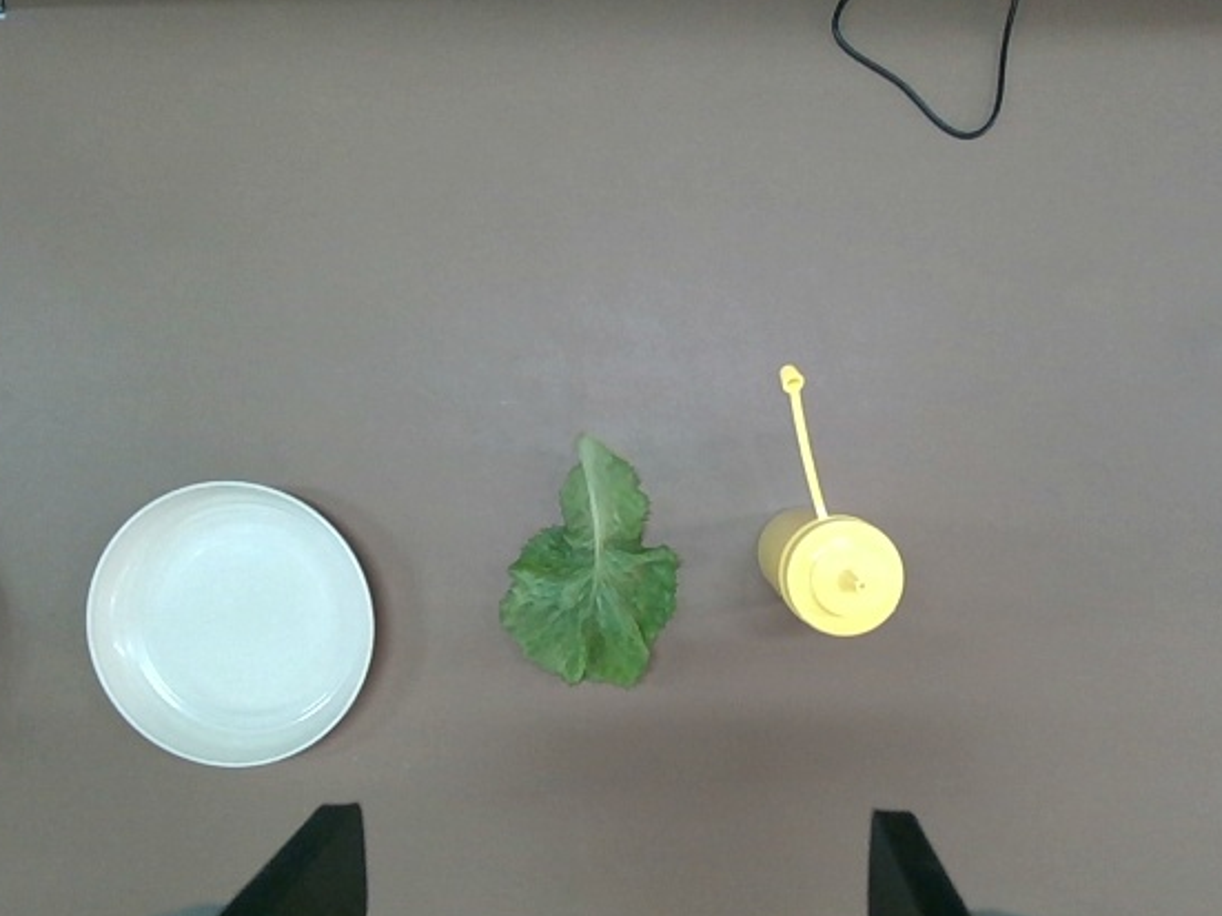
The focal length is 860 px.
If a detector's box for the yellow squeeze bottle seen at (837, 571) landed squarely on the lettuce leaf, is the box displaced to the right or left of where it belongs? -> left
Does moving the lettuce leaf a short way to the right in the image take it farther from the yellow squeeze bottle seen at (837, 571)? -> no
